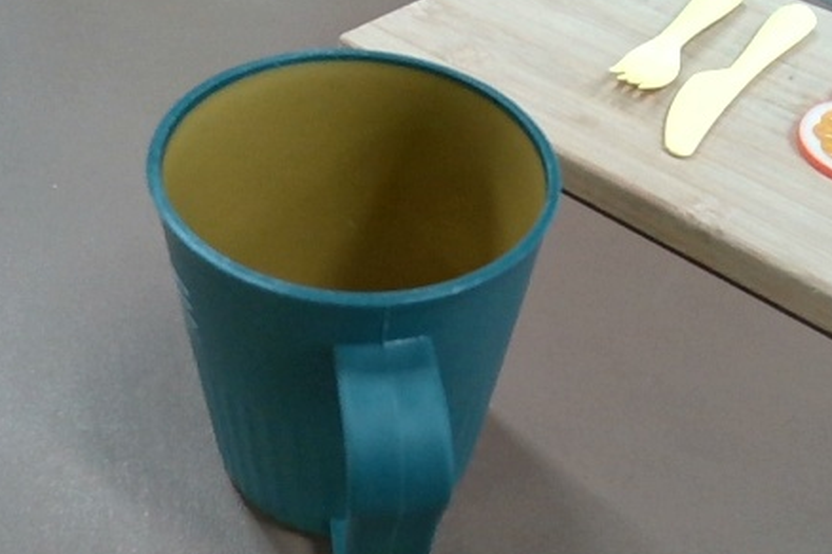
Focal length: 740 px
Prompt: Could you tell me whether the cup would fit into a gap 0.036 m wide?
Response: Nope.

Prompt: Give the true size of the cup along its longest axis. Answer in a sentence.
Response: The length of the cup is about 0.115 m.

Prompt: When you look at this picture and think about how far things are from the camera, which would you say is nearer, the cup or the handle @ (388, 382)? Answer in a sentence.
Response: Of the cup and the handle @ (388, 382), nearest the camera position is the handle.

